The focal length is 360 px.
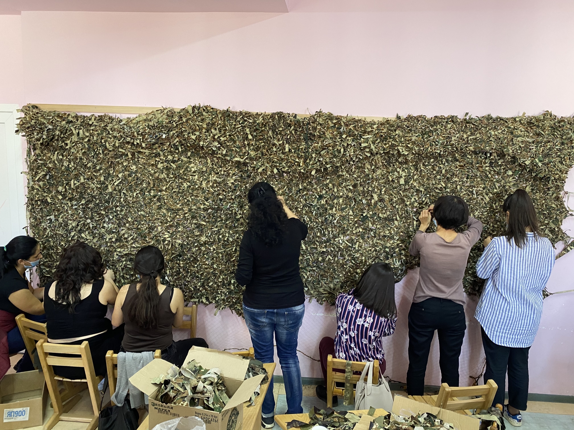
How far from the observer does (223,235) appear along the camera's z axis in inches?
95.7

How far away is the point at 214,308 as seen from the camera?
2.60 meters

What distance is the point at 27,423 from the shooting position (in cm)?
216

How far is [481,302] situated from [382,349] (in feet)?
2.28

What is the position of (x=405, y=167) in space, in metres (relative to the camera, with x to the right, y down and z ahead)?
(0.77, -0.31, 2.36)

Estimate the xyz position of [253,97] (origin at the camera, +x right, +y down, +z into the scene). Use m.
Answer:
(-0.22, -0.77, 2.39)

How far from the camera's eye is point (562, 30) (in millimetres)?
2285

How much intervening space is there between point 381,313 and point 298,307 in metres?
0.49

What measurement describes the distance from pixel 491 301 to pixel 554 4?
189 centimetres

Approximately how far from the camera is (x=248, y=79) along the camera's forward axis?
2.38 m

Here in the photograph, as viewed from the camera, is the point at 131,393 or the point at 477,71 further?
the point at 477,71

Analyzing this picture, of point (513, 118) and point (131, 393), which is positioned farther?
point (513, 118)

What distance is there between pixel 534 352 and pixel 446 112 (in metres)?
1.78

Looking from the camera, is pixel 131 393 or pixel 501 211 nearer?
pixel 131 393

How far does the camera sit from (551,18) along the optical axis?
7.47ft

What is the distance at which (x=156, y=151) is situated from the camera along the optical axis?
7.84 ft

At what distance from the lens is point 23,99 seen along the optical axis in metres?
2.53

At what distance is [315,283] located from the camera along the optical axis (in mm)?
2484

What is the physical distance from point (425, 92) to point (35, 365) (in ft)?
10.1

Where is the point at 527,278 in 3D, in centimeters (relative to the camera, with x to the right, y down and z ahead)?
(143, 38, 217)

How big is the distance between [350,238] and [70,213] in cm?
190
